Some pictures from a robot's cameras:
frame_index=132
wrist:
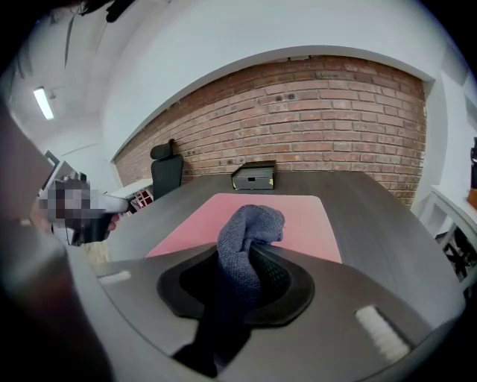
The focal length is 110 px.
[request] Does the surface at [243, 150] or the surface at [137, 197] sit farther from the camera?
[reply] the surface at [137, 197]
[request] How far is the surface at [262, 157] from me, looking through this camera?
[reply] 712 mm
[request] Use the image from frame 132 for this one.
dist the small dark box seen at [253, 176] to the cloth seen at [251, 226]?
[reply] 410 mm
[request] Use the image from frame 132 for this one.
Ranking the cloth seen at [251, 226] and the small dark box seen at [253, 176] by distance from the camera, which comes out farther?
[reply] the small dark box
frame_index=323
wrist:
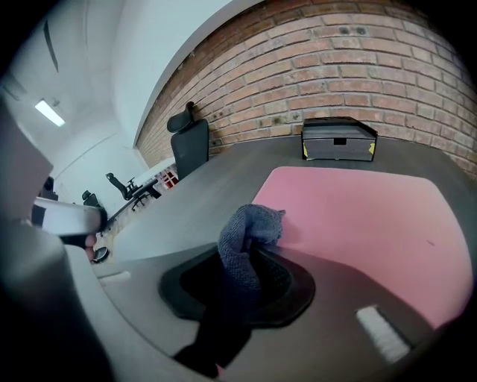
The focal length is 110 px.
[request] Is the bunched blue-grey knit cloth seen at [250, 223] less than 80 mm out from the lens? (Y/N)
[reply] N
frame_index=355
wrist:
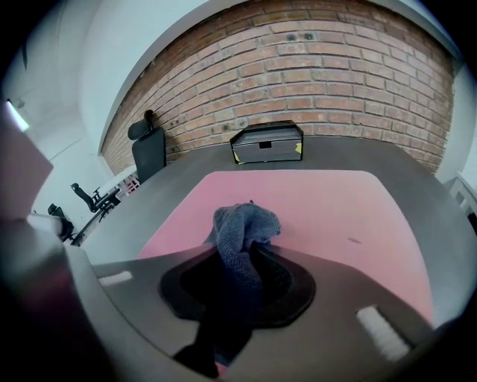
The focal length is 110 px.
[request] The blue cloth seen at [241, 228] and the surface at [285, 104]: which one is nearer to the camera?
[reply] the blue cloth seen at [241, 228]
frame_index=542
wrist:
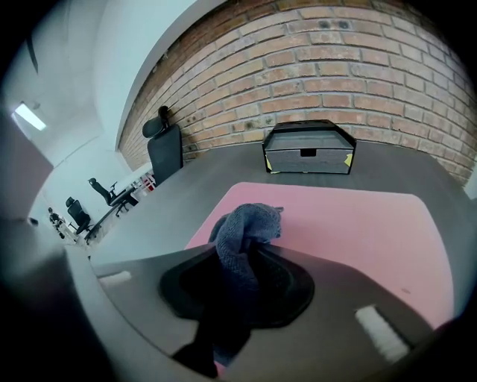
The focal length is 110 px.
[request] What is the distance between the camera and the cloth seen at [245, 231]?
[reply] 101 mm
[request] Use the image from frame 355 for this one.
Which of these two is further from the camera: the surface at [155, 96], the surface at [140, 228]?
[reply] the surface at [155, 96]
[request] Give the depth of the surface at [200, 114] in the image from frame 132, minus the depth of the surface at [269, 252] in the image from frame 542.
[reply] 681 mm
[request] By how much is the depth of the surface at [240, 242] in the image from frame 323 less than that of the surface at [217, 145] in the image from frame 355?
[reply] 527 mm
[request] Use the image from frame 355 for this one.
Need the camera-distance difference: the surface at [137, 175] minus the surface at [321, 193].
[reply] 655 mm
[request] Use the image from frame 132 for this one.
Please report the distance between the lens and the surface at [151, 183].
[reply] 1144 mm
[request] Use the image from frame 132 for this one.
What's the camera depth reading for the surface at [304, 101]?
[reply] 480 mm
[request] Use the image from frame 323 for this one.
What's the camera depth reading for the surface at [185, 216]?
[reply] 254 mm
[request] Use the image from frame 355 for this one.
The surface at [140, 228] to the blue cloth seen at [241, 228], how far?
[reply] 266 mm
